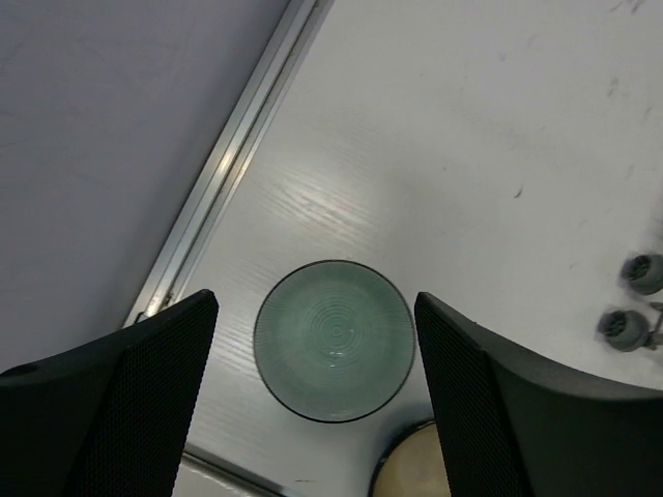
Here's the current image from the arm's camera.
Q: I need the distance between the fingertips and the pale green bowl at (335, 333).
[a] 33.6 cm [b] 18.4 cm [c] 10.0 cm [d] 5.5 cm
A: b
